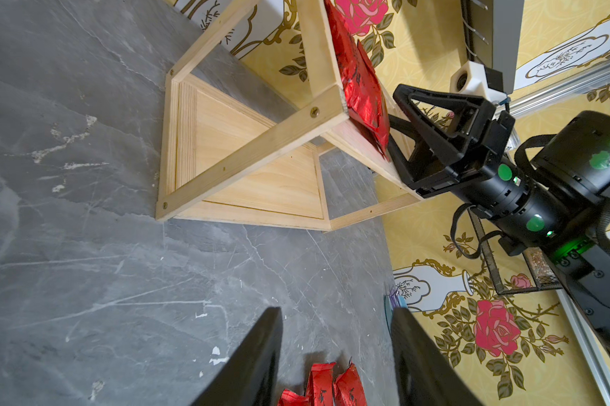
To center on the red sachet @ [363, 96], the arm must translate right.
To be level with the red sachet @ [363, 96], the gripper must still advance 12.1 cm.
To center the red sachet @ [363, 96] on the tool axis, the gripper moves 2.3 cm to the right and 6.3 cm up.
